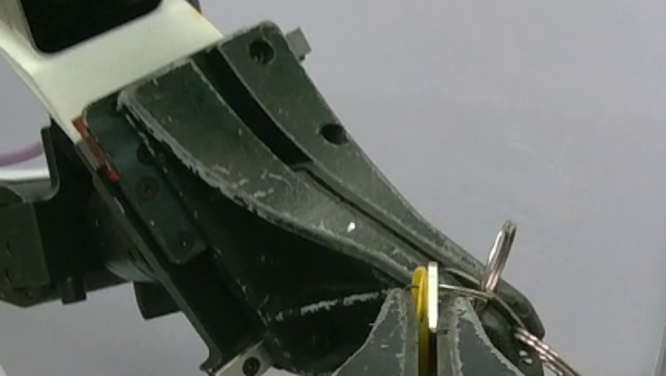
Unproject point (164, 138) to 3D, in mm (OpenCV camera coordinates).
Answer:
(-42, -12, 183)

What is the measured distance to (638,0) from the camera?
2.500 ft

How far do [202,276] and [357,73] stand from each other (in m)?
0.520

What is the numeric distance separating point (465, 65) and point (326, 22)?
0.160m

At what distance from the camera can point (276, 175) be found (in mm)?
184

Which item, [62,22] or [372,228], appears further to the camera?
[62,22]

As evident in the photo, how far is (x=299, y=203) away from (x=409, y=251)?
32 millimetres

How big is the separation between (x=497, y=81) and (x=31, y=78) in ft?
2.017

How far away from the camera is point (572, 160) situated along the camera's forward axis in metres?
0.791

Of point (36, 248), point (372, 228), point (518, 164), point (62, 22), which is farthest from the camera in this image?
point (518, 164)

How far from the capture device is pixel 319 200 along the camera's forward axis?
7.09 inches

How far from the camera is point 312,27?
0.684 meters

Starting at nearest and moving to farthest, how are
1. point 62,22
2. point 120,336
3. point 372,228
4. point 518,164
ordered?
point 372,228 < point 62,22 < point 120,336 < point 518,164

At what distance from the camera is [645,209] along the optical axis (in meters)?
0.836

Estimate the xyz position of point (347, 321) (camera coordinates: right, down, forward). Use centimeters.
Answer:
(0.5, 3.9, 19.4)

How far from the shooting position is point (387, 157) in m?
0.734

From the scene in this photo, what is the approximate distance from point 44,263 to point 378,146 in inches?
18.47

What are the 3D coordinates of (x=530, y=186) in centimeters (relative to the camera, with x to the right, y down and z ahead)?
(23.9, -0.2, 78.6)

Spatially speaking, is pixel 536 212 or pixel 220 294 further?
pixel 536 212

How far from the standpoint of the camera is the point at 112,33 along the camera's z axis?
0.207m

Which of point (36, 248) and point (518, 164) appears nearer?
point (36, 248)

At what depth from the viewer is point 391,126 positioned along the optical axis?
0.728 m

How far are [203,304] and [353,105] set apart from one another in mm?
521
